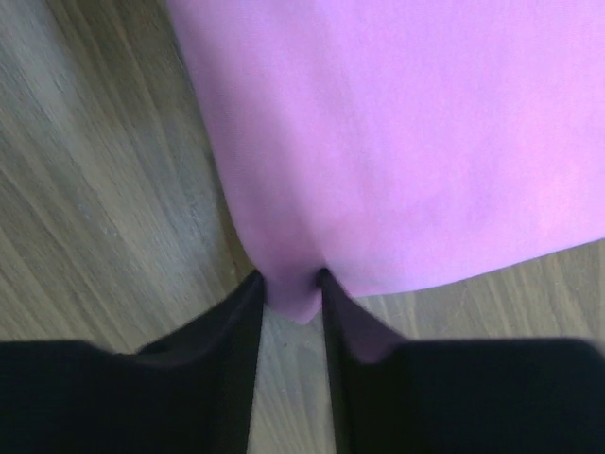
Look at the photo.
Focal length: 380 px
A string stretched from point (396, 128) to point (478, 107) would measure three centimetres.
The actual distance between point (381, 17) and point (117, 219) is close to twelve centimetres.
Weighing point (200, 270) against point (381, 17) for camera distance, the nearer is point (381, 17).
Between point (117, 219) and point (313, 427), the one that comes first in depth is point (117, 219).
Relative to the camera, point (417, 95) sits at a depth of thirteen centimetres.
